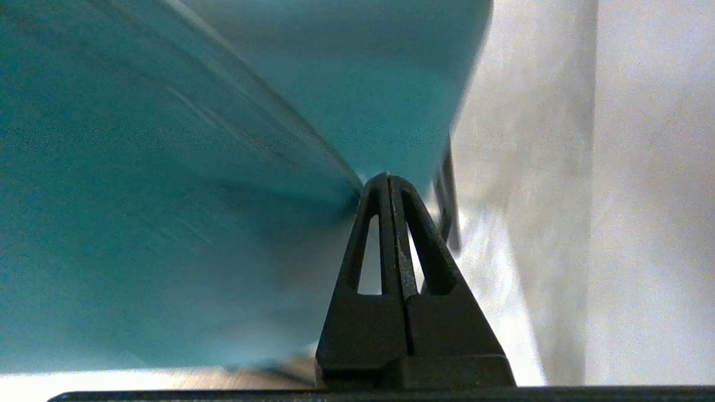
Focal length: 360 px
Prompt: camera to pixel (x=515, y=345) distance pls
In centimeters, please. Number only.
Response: 66.3

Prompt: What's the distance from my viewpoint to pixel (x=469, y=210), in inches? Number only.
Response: 33.6

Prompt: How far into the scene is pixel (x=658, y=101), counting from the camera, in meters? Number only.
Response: 0.473

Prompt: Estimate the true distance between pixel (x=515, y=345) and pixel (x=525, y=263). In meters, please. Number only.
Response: 0.176

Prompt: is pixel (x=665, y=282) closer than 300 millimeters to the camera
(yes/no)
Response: no

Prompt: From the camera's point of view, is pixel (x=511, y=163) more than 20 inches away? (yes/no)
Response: yes

